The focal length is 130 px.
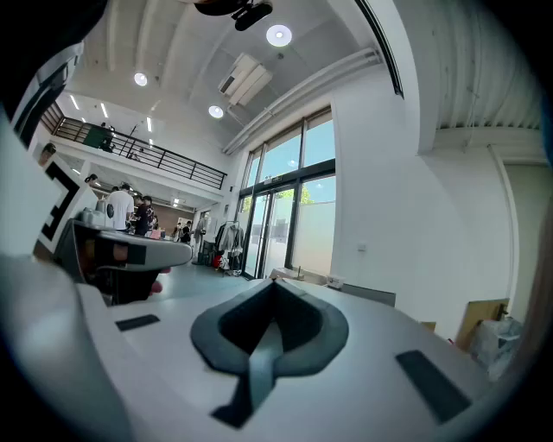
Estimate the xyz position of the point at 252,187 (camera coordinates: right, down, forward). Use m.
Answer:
(-0.757, -0.895, 4.074)

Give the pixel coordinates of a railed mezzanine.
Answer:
[155, 155]

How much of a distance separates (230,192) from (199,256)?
98.34 inches

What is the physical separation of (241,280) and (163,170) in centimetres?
422.3

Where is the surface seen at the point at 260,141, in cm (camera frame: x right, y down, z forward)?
(-56.6, -266.9, 426.4)

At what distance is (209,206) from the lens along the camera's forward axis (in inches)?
230.16

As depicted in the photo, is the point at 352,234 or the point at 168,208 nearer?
the point at 352,234

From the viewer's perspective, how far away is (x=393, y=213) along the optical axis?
46.42 inches

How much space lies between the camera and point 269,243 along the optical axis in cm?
301.1

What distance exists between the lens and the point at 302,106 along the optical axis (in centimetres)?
282.6

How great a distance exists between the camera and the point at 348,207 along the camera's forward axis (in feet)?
5.23

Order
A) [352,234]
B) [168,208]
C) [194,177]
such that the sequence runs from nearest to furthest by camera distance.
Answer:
[352,234] → [194,177] → [168,208]

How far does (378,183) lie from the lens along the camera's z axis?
1363mm

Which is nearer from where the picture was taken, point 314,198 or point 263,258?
point 314,198

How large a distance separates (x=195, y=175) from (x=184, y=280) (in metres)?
3.56

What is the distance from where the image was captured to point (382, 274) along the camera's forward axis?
1122 millimetres

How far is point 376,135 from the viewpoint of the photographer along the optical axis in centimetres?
142.9

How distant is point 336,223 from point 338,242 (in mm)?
259
